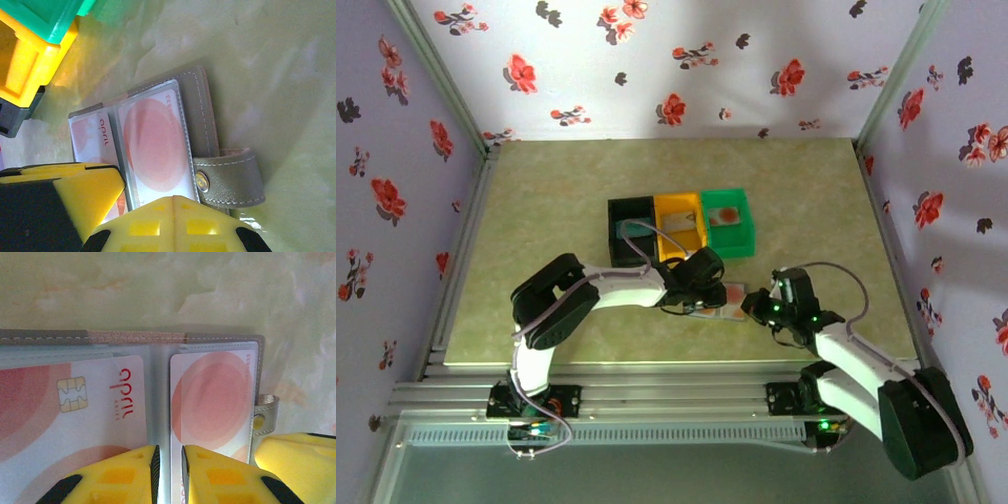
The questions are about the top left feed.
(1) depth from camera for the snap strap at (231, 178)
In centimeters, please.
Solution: around 8.2 cm
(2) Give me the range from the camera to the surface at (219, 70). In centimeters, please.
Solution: around 9.4 cm
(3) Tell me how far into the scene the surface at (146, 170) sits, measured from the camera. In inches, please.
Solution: around 4.8 in
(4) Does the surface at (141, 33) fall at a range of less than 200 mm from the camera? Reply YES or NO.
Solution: YES
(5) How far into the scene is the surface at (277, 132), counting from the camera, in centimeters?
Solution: around 8.0 cm
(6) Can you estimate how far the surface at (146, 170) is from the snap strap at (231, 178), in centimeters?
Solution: around 5.5 cm
